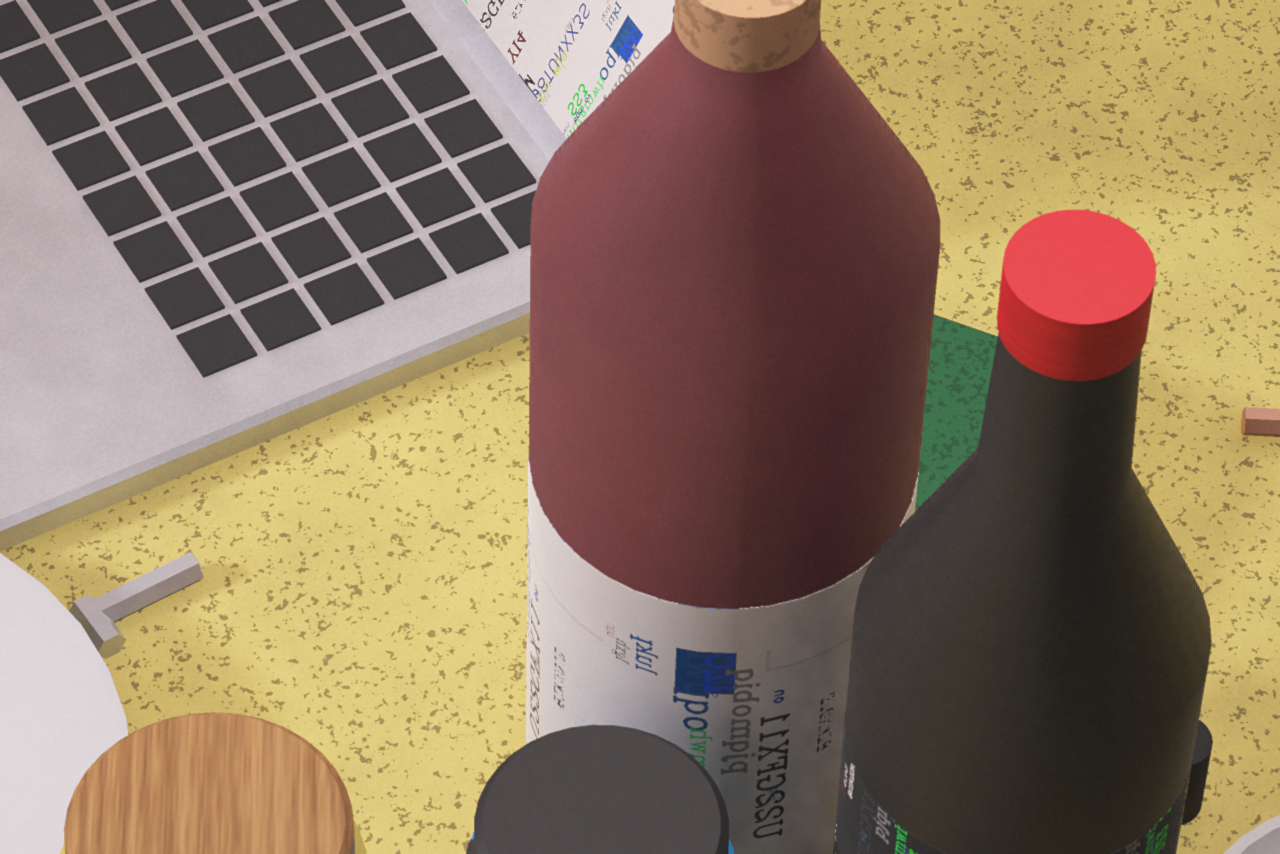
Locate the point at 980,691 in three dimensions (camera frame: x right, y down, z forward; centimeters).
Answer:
(7.0, 5.5, 107.4)

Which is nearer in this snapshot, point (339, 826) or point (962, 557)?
point (962, 557)

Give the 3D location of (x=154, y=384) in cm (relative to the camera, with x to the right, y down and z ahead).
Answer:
(-12.8, -1.1, 136.9)

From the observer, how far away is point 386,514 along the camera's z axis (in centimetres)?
135.8

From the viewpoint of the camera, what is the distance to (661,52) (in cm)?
107.5

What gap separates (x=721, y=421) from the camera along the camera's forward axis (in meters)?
1.095

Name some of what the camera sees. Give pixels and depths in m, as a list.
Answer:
- bottle (1034, 597): 1.061 m

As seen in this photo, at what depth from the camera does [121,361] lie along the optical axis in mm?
1374

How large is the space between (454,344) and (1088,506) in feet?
1.194

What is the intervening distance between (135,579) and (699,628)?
0.762 ft

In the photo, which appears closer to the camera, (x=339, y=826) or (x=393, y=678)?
(x=339, y=826)

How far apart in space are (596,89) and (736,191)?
13.52 inches

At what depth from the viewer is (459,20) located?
4.762ft

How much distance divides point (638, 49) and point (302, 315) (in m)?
0.115

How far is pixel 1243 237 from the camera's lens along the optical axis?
142.7 cm

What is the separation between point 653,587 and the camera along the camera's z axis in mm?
1143

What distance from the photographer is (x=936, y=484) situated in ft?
4.370

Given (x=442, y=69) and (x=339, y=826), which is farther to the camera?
(x=442, y=69)
